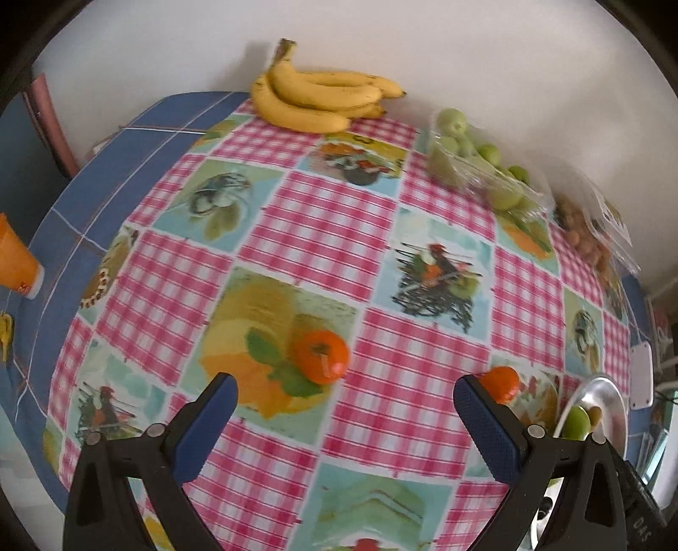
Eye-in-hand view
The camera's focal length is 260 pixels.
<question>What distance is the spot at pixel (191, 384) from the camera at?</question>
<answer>0.168 m.</answer>
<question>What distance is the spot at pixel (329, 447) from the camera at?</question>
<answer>0.165 m.</answer>
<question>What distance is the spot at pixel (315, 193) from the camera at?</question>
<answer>0.251 m.</answer>
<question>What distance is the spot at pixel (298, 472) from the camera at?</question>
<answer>0.155 m.</answer>
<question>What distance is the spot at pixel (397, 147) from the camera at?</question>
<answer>0.309 m.</answer>
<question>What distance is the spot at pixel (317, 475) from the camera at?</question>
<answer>0.156 m.</answer>
